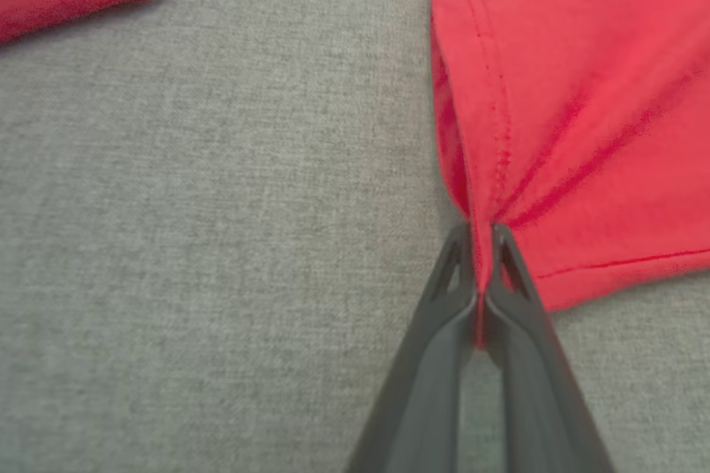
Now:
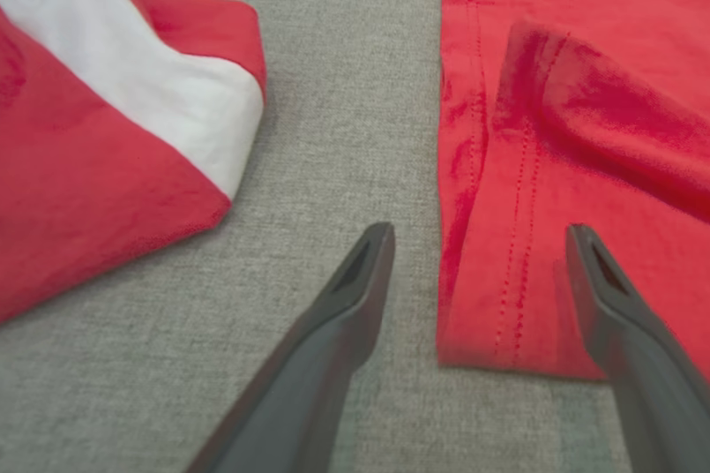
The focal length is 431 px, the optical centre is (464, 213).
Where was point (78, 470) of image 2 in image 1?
[30, 152]
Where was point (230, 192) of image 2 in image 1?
out of view
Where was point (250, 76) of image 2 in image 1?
out of view
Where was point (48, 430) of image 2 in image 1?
[1, 127]
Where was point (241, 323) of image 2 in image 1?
[175, 64]
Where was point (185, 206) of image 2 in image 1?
out of view
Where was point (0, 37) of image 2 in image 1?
out of view
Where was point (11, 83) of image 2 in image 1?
out of view
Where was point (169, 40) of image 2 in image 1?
out of view
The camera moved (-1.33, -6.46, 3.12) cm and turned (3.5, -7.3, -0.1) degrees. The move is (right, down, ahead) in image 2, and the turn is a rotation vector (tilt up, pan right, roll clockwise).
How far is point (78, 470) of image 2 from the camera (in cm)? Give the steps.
In image 1: (30, 152)
Lens distortion: too large to triangulate
Estimated depth: about 8.8 cm
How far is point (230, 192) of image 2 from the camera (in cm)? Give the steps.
In image 1: out of view, so can't triangulate
Estimated depth: about 12.3 cm
